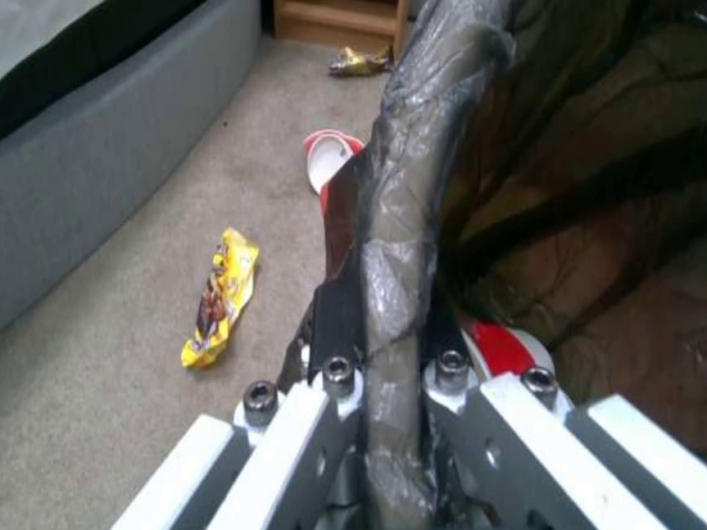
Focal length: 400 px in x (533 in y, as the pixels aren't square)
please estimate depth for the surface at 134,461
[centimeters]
Depth: 46.6 cm.

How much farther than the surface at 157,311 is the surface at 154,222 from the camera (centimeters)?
The surface at 154,222 is 10.3 cm farther back.

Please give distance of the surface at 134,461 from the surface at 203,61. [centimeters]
My estimate is 59.3 cm.

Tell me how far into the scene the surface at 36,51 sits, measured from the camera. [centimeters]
It's roughly 47.3 cm from the lens.

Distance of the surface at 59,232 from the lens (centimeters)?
It's about 56.3 cm away.

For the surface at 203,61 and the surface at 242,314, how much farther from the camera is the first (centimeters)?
My estimate is 19.5 cm.

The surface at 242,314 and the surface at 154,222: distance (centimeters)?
About 23.2 cm apart.

